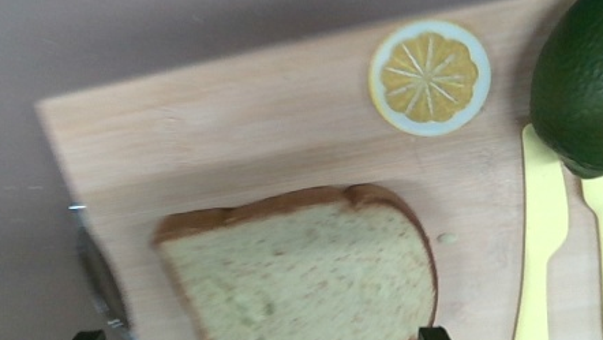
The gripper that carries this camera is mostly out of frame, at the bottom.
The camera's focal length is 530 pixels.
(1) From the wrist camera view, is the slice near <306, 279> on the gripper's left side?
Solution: no
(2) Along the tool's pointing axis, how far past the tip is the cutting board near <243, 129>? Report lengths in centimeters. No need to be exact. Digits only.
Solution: 12
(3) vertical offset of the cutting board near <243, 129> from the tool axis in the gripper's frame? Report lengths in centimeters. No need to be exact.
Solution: 5 up
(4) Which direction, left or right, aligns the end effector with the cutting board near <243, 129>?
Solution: left
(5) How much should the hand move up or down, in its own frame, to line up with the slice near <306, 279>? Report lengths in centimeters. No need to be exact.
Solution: 3 down
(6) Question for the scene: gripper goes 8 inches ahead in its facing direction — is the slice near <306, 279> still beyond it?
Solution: no
